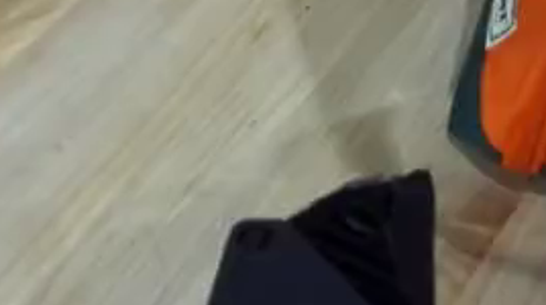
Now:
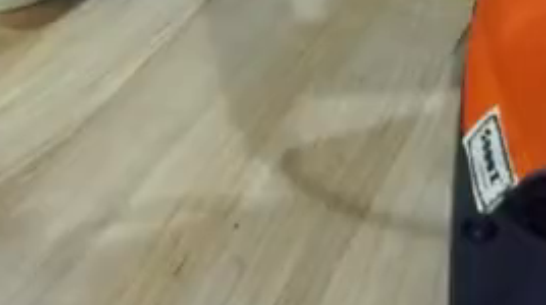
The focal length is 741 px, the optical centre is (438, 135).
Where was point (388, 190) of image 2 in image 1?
[434, 1]
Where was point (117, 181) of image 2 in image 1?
out of view
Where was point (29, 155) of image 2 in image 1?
out of view
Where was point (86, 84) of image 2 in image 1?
out of view
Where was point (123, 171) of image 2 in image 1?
out of view
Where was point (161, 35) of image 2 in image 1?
out of view
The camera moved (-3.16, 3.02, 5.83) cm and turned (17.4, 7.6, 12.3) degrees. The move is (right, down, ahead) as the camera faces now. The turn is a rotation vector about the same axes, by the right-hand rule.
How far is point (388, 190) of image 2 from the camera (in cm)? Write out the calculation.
Match in image 1: (434, 1)
Lens distortion: small
Corrected for the turn = (434, 1) rotated by (-17.4, -7.6, -12.3) degrees = (331, 241)
Parallax in x = 331 - 388 = -57 px
Pixels from centre = 331 - 438 = -107 px
Depth = (focal length * move right - pixels from centre * move ahead) / parallax = (741 * (-3.16) - (-107) * 5.83) / (-57) = (-2341.56 - (-623.81)) / (-57) = -1717.75 / (-57) = 30.1 cm
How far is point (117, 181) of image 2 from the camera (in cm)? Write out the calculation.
Match in image 1: out of view, so can't triangulate
Depth ≈ 30.0 cm
